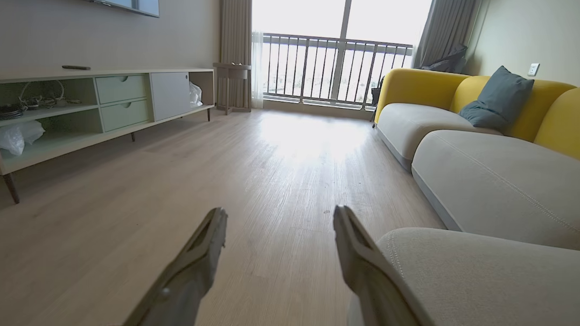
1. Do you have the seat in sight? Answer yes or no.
Yes.
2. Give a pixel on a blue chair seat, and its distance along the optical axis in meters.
Can't see any blue chair seat.
